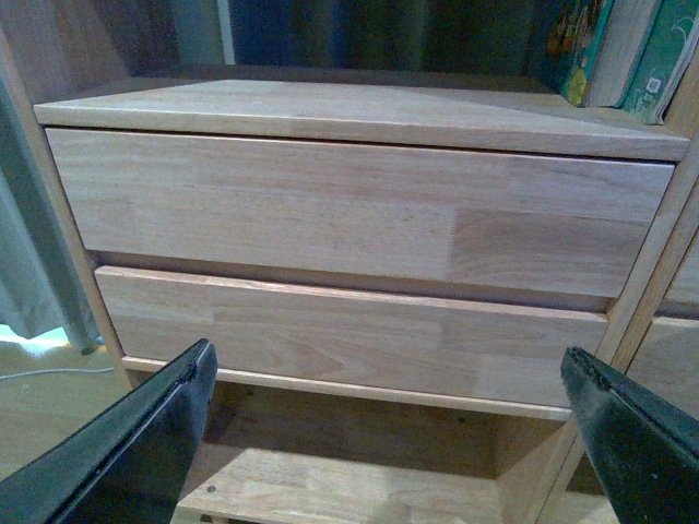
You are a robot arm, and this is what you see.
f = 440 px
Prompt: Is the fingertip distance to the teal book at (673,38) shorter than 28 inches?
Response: yes

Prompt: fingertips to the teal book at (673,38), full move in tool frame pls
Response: 9.9 inches to the right, 2.2 inches up and 12.4 inches forward

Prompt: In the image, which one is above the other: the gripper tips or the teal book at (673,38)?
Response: the teal book at (673,38)

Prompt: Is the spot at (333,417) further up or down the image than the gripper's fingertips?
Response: down

